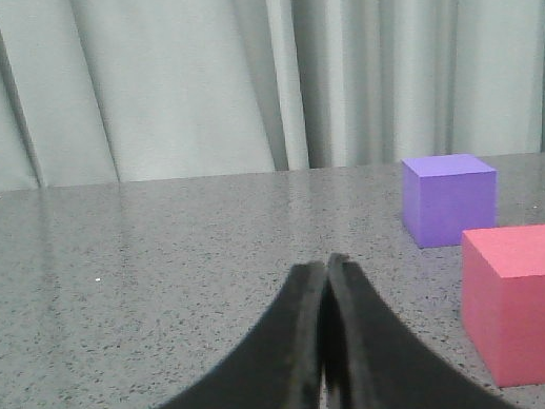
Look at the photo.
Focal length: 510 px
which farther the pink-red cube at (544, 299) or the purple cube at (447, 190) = the purple cube
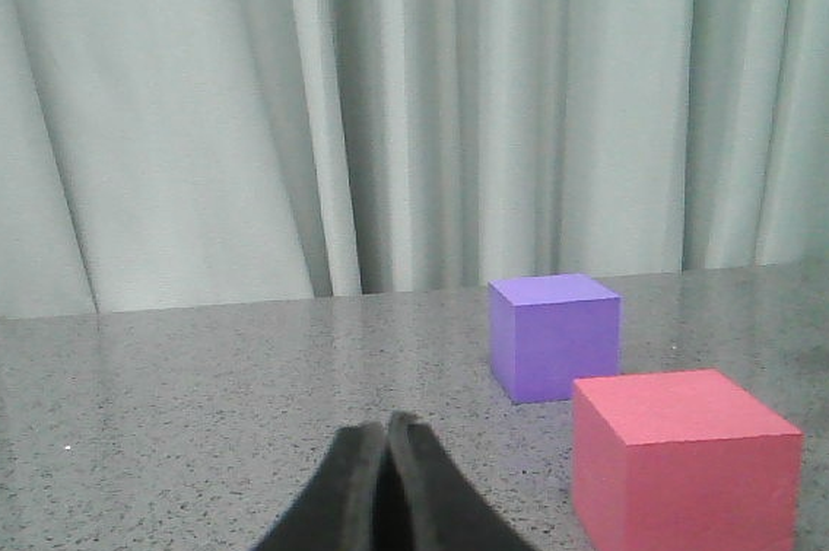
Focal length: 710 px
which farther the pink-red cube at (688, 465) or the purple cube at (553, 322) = the purple cube
